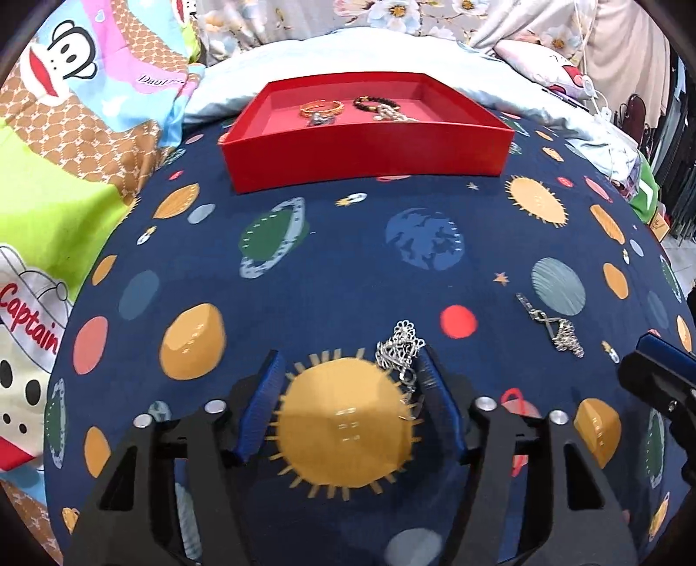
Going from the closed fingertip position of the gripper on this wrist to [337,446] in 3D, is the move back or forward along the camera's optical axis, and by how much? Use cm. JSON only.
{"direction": "back", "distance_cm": 3.1}

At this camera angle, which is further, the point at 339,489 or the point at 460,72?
the point at 460,72

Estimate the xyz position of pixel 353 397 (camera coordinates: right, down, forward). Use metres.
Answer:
(0.003, 0.051, 0.112)

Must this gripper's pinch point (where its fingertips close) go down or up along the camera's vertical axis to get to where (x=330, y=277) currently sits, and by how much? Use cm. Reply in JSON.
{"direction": "up", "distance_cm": 3.8}

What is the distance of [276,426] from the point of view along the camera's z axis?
10.5cm

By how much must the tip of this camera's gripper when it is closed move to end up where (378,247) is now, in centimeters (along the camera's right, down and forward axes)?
(1.9, -5.6, 3.1)

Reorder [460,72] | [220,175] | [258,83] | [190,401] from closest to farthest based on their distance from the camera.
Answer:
[190,401] < [220,175] < [258,83] < [460,72]

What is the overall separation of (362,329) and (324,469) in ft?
0.230

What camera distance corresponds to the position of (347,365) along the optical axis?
12.1 cm

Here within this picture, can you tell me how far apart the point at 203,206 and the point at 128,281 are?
0.090 metres

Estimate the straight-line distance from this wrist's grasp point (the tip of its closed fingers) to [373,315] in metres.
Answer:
0.023

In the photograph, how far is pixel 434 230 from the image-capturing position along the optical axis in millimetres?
169

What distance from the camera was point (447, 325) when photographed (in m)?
0.131

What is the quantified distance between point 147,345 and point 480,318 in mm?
195

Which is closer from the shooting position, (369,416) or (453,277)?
(369,416)

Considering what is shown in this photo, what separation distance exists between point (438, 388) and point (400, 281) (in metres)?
0.074

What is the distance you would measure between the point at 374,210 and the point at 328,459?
15.4 cm

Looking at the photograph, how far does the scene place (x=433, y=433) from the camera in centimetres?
10.1

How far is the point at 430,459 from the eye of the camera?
0.094 meters

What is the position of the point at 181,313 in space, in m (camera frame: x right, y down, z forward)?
(-0.101, 0.018, 0.139)

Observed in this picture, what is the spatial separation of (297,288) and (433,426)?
101 millimetres

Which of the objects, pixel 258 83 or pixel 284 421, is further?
pixel 258 83

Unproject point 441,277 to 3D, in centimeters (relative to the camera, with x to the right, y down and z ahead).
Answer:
(5.4, -0.3, 14.8)

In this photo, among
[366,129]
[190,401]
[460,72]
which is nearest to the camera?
[190,401]

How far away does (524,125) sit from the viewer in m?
0.319

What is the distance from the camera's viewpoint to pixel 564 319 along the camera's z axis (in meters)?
0.126

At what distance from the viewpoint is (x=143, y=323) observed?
5.31 inches
